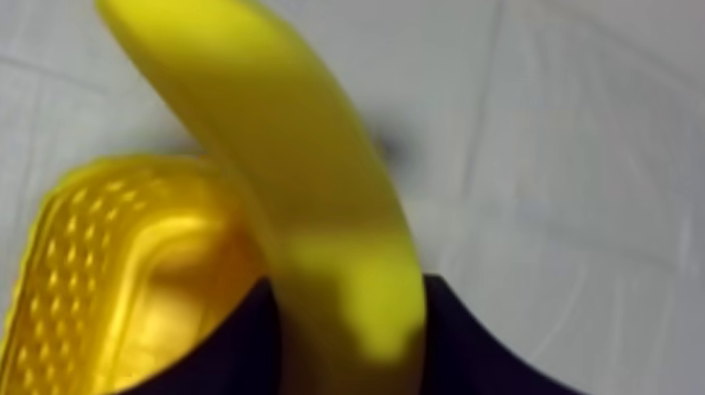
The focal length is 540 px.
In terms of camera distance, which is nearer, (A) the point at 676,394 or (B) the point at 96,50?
(B) the point at 96,50

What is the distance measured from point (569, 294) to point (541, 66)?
18.5 centimetres

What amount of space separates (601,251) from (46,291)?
1.293 feet

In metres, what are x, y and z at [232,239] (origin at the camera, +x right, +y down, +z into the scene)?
(-0.073, 0.026, 0.324)

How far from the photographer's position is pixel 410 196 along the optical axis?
0.371 metres

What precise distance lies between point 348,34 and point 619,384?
1.176ft

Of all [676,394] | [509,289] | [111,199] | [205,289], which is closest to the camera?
[111,199]

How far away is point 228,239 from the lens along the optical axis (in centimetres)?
32.4

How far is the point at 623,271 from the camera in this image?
41.1 centimetres

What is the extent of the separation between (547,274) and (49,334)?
341mm

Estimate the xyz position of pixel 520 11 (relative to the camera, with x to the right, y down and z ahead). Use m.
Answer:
(0.139, -0.154, 0.415)

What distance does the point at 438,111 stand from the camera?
385 millimetres

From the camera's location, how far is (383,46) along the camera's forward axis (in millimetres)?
379

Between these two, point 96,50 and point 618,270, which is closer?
point 96,50

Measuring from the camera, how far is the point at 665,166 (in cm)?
43.7

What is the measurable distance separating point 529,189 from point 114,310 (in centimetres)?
30.4

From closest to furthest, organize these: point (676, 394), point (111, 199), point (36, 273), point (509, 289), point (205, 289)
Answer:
point (36, 273) → point (111, 199) → point (205, 289) → point (509, 289) → point (676, 394)

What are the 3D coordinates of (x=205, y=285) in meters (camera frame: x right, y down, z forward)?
(-0.090, 0.054, 0.319)

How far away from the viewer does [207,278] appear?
320mm

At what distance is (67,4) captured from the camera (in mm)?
326

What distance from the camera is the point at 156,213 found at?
0.302m

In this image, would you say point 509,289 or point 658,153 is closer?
point 509,289

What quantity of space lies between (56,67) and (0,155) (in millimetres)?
70
